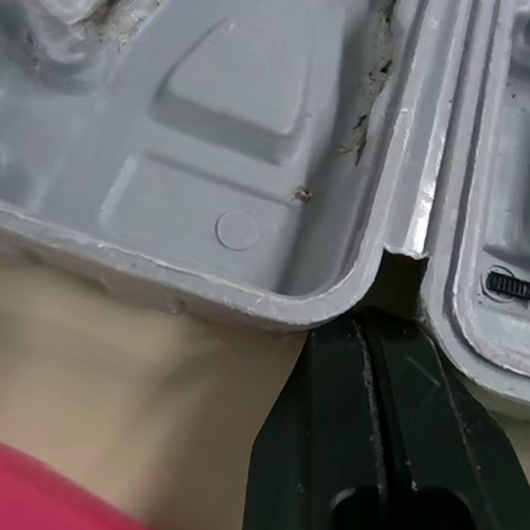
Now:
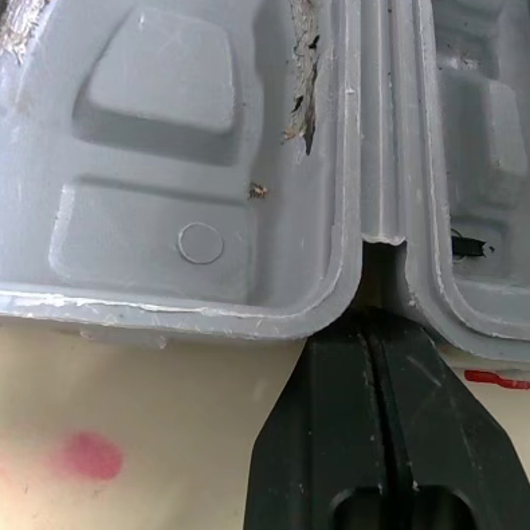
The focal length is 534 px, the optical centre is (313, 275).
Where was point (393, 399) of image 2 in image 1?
on the gripper
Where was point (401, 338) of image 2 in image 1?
on the gripper
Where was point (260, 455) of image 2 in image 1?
on the gripper
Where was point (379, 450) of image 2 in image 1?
on the gripper
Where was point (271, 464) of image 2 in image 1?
on the gripper
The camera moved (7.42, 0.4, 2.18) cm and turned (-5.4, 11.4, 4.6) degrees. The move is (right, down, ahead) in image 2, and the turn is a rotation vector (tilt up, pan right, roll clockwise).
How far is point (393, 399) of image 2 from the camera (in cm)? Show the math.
In image 1: it moves with the camera, so can't triangulate
Estimated depth ≈ 6.8 cm
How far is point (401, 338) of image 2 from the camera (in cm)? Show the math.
In image 1: it moves with the camera, so can't triangulate
Estimated depth ≈ 8.0 cm
